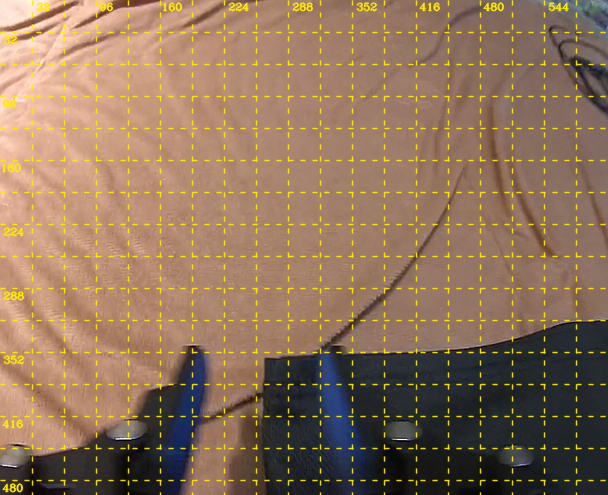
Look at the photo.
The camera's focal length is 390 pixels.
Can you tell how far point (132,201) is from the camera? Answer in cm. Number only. 21.7
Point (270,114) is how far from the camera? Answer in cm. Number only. 28.0
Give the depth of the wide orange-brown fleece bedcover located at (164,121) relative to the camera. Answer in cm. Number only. 26.3
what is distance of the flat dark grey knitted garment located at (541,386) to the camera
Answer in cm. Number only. 15.9
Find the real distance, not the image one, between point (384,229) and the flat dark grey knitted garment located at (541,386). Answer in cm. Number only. 12.8
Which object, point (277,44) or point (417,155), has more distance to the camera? point (277,44)
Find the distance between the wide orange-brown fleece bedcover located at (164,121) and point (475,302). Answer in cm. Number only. 24.5
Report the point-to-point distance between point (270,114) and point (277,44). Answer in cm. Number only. 11.5
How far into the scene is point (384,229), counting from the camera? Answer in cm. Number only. 22.9
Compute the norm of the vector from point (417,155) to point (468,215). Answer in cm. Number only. 6.1
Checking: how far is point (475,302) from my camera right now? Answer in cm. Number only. 20.9
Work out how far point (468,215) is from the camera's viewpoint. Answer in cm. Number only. 24.8
